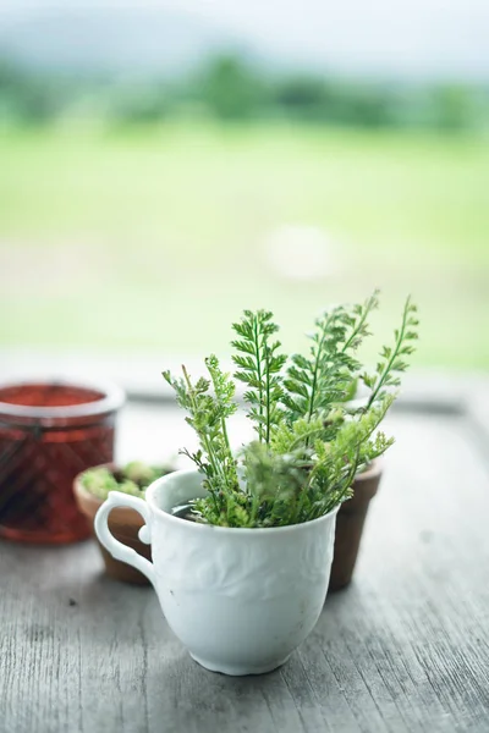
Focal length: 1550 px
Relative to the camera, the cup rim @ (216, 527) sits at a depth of 25.5 inches.
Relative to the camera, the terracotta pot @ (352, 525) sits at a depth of 30.0 inches.
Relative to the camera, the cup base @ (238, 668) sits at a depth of 26.7 inches.
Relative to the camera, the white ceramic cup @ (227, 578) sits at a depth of 25.5 inches.
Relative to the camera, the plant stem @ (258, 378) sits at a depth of 26.7 inches.
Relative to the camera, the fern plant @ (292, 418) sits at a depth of 26.9 inches.
